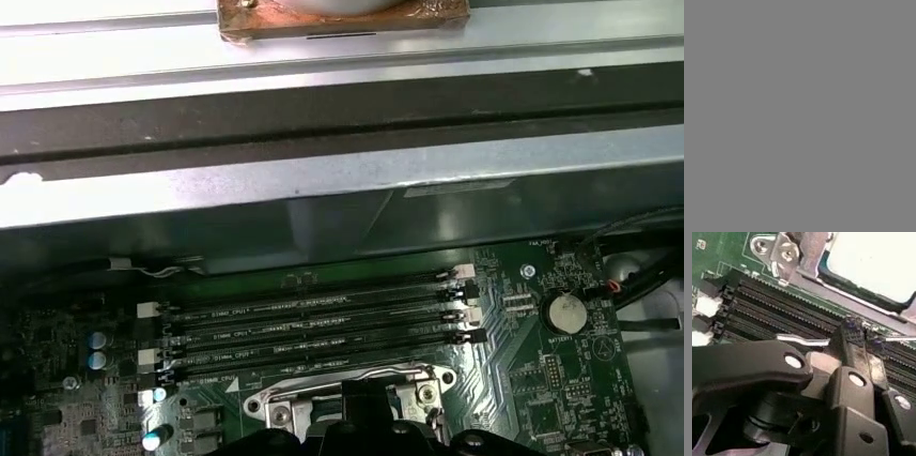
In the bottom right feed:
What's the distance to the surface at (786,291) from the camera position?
8 inches
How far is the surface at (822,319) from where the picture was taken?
8 inches
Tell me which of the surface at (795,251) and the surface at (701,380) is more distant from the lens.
the surface at (795,251)
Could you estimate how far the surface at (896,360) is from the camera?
8 inches
